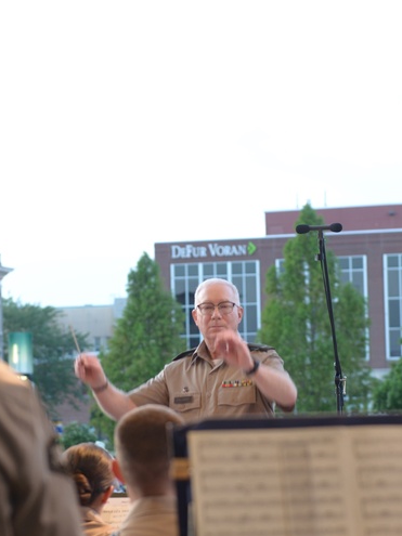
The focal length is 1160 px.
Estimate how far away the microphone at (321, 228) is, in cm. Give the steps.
Edge pixels: (295, 229), (342, 227)
Actual span parallel to the image plane ≈ 33.2 cm
Apparent span = √((342 − 295)² + (229 − 227)²) = 47 px
Distance from the camera = focal length × actual span ÷ apparent span = 1160 × 33.2 ÷ 47 = 819.4 cm
